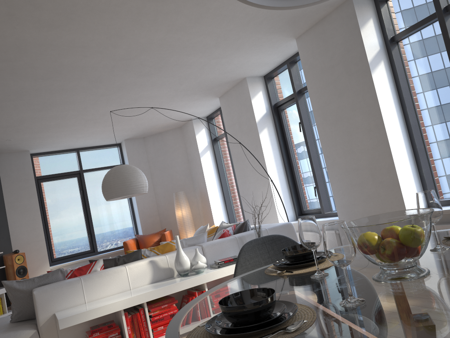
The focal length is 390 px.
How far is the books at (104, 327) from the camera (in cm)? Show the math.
Edges: (90, 331), (115, 324)
True size ≈ 22.9 cm
Size in the image = sqrt((115 - 90)^2 + (331 - 324)^2) = 26 px
Depth = focal length * true size / size in the image = 390 * 22.9 / 26 = 343.5 cm
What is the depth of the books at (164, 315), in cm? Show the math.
Edges: (150, 319), (178, 309)
True size ≈ 27.5 cm
Size in the image = sqrt((178 - 150)^2 + (319 - 309)^2) = 30 px
Depth = focal length * true size / size in the image = 390 * 27.5 / 30 = 357.5 cm
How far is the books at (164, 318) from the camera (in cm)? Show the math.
Edges: (150, 322), (177, 312)
True size ≈ 27.3 cm
Size in the image = sqrt((177 - 150)^2 + (322 - 312)^2) = 29 px
Depth = focal length * true size / size in the image = 390 * 27.3 / 29 = 367.1 cm
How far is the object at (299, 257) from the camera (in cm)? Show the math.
Edges: (273, 263), (325, 254)
True size ≈ 23.5 cm
Size in the image = sqrt((325 - 273)^2 + (263 - 254)^2) = 53 px
Depth = focal length * true size / size in the image = 390 * 23.5 / 53 = 172.9 cm
